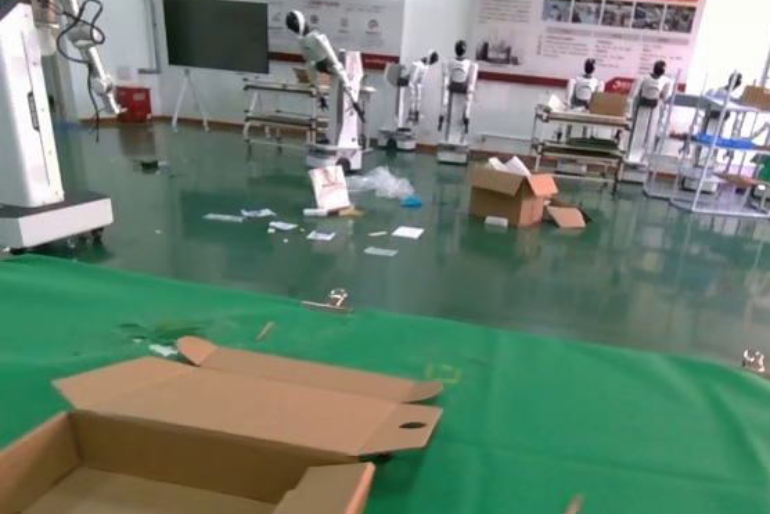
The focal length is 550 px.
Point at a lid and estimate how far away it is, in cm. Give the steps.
Pixel: (211, 356)
Opposite edges: (179, 348), (435, 396)
Size in the image = sqrt((435 - 179)**2 + (396 - 348)**2) = 260 px
Real size ~ 29.4 cm
Depth = focal length * real size / size in the image = 550 * 29.4 / 260 = 62.2 cm
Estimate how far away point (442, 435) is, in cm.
52.9
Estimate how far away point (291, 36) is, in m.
5.699
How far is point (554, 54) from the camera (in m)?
5.371
